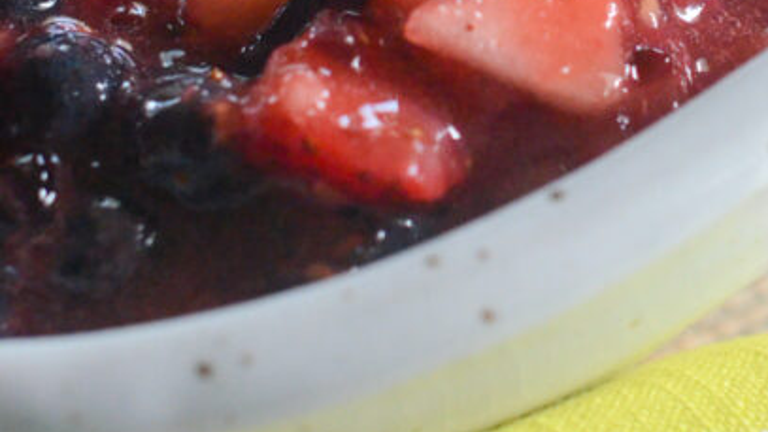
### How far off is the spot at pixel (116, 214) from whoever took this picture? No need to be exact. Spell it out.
two hundred sixty-seven millimetres

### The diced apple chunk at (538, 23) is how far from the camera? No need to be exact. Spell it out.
two hundred sixty-eight millimetres

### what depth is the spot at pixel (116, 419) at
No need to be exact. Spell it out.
two hundred forty-five millimetres

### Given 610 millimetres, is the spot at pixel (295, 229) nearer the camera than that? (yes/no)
yes

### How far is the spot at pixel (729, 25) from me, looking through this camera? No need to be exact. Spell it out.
two hundred eighty-one millimetres

